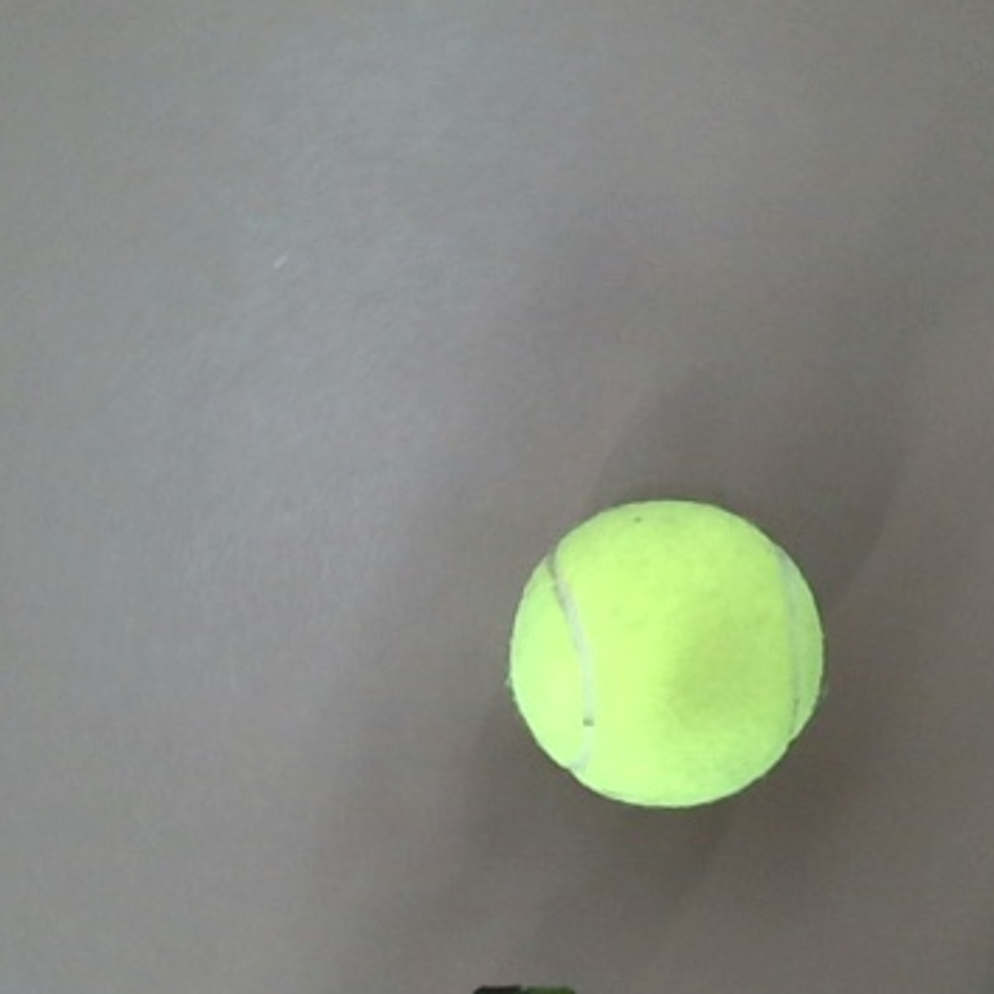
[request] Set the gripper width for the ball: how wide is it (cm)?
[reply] 6.5
